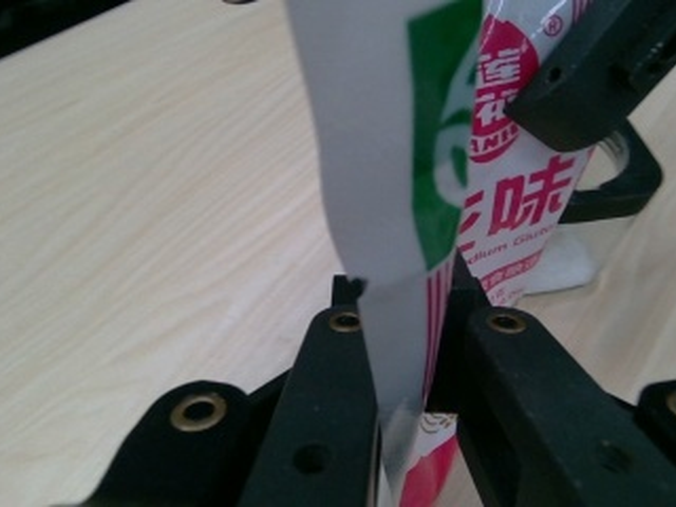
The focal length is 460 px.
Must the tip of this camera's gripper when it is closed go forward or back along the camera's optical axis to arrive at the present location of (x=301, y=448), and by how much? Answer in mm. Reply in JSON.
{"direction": "back", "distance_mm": 56}

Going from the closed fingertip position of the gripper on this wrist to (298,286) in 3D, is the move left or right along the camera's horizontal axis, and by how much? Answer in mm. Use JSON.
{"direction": "left", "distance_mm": 40}

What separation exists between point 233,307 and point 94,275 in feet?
0.298

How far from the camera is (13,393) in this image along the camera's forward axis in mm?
244

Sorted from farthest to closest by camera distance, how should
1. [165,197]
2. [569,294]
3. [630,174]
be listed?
[165,197], [569,294], [630,174]

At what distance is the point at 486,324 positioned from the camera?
75mm

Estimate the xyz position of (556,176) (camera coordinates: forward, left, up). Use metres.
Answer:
(0.138, -0.068, 0.024)

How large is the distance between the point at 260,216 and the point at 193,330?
0.085 meters

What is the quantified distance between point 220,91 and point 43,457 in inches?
11.10

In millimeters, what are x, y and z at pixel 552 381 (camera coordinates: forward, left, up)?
(60, -29, -17)

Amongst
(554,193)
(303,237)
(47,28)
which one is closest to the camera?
(554,193)

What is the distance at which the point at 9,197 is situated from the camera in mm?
329

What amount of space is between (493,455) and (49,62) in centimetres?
50.1

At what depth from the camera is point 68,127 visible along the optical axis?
371 millimetres

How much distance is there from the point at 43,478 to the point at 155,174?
0.195m

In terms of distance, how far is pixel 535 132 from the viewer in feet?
0.403

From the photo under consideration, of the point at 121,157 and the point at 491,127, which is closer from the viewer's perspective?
the point at 491,127

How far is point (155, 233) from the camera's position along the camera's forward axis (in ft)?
0.979

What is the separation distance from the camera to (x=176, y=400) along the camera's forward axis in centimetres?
6.5

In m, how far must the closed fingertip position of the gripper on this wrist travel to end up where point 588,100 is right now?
0.063

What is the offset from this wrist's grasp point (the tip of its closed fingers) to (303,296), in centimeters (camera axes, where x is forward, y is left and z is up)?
(15.2, 3.7, -2.3)

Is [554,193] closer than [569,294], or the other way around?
[554,193]

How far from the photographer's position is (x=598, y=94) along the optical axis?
0.375 feet

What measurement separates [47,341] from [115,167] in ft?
0.439

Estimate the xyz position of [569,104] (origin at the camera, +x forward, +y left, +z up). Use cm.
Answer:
(11.5, -6.0, 3.9)

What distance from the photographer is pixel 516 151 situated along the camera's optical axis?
126 mm

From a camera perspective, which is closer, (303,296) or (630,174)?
(630,174)
